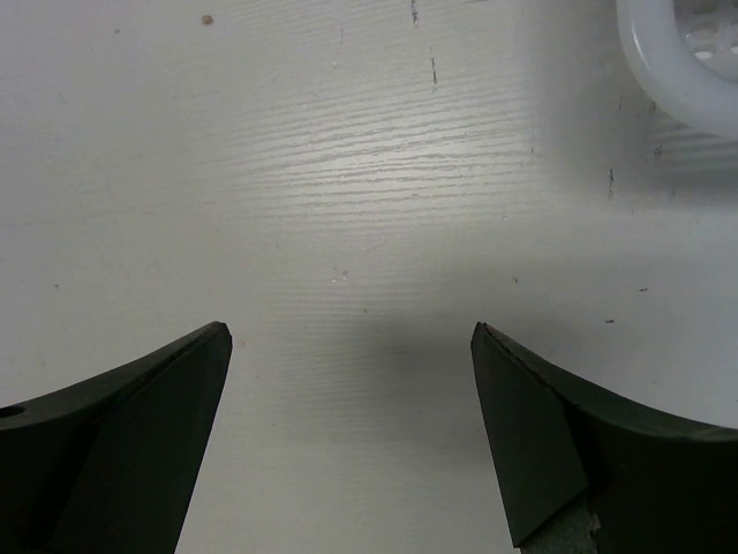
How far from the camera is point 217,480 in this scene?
28.2 cm

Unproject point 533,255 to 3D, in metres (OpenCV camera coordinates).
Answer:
(0.084, -0.014, 0.230)

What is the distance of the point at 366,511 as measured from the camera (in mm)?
267

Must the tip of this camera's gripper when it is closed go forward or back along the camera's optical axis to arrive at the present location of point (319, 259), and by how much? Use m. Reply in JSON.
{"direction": "forward", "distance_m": 0.100}

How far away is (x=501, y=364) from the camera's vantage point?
0.395ft

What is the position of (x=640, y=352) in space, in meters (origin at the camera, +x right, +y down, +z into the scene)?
(0.138, 0.035, 0.228)

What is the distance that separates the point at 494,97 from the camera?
0.223 m

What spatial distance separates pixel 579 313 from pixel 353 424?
0.137m

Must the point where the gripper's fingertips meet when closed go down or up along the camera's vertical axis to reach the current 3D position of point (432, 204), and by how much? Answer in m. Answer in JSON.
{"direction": "up", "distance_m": 0.058}

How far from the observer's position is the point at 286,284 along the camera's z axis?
0.255 metres

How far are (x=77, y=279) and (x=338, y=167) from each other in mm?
179

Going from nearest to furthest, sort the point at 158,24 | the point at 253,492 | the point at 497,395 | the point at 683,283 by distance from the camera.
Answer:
the point at 497,395
the point at 683,283
the point at 158,24
the point at 253,492

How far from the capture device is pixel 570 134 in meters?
0.220

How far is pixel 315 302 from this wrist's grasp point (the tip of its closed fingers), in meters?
0.107

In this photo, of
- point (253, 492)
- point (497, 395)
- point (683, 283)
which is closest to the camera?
point (497, 395)

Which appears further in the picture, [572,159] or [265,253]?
[265,253]

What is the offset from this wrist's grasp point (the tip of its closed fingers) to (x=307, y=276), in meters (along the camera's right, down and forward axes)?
(-0.028, -0.021, 0.103)

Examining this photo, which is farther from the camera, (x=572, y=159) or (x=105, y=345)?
(x=105, y=345)

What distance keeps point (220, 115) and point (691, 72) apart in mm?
215

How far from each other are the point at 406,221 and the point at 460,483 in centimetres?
15.0

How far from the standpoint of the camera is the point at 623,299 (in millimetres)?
226

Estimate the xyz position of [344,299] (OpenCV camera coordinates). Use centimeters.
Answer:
(-1.4, 0.9, 25.1)

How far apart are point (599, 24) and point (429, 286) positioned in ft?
0.488

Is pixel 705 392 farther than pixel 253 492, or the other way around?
pixel 253 492

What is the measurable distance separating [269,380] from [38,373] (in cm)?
16.1

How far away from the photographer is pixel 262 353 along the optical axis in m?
0.264

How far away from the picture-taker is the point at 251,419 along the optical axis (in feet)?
0.890
